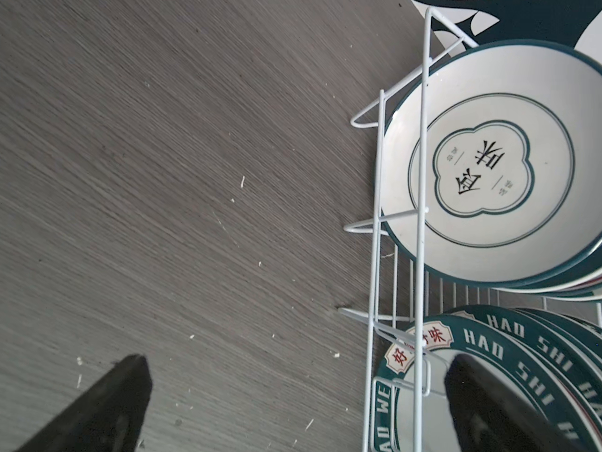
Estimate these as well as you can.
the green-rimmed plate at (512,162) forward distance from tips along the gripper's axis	8.5 inches
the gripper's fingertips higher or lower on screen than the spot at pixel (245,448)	higher
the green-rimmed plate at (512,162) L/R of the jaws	right
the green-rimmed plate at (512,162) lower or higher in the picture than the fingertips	higher
